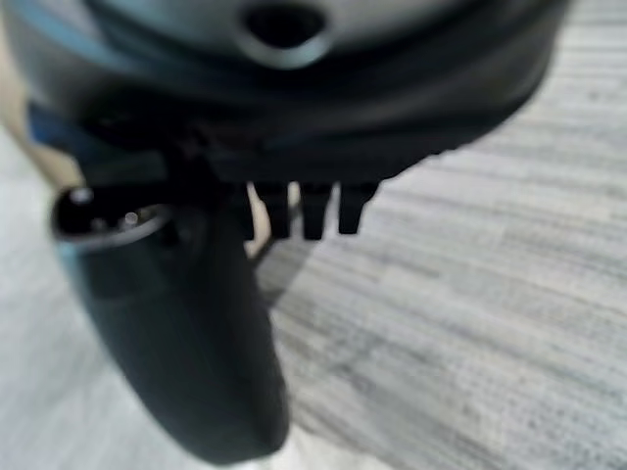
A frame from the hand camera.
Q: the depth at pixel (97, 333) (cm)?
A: 6.4 cm.
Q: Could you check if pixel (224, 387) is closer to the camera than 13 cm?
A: Yes.
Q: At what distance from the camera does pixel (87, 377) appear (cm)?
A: 21.5 cm.
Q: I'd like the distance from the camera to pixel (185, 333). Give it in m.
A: 0.064 m.
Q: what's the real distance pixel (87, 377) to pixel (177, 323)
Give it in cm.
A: 21.8 cm.
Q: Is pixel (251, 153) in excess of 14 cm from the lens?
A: No.
